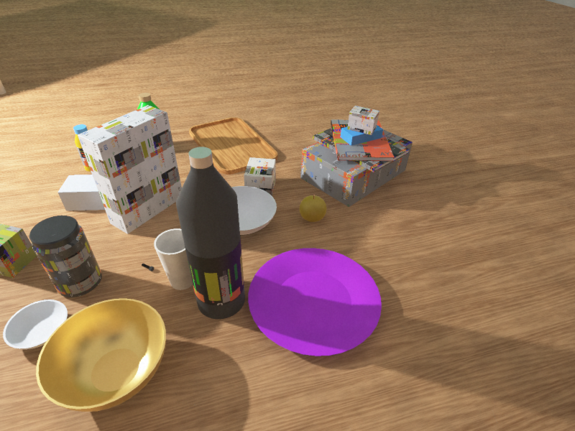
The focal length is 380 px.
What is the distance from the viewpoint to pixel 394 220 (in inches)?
34.93

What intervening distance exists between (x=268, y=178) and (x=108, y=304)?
44.0 centimetres

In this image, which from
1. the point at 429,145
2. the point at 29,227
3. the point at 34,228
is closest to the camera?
the point at 34,228

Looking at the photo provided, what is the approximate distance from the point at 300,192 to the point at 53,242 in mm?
549

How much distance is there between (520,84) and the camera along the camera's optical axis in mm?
1574

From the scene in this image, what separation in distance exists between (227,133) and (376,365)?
2.717 ft

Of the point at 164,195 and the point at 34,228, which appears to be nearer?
the point at 34,228

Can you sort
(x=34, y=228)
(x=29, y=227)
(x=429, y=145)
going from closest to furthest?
1. (x=34, y=228)
2. (x=29, y=227)
3. (x=429, y=145)

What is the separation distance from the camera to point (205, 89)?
4.787ft

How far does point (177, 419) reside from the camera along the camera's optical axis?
21.24 inches

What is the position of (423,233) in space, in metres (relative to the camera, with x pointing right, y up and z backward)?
(0.307, -0.040, -0.855)

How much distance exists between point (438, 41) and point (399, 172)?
1389 mm

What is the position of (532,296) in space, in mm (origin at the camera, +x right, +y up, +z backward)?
(468, -154, -724)

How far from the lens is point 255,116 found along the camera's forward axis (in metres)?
1.292

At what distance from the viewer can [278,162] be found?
106.8 cm

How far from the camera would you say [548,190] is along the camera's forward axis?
993 mm

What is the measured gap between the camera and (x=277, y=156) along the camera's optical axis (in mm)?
1074

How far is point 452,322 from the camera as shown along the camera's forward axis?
67.4 centimetres

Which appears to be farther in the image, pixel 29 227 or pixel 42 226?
pixel 29 227

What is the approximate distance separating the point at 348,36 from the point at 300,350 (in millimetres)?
1900

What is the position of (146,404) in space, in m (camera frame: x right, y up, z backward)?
(-0.207, -0.276, -0.555)

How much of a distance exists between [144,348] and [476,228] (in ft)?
2.416

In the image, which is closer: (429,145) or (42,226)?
(42,226)
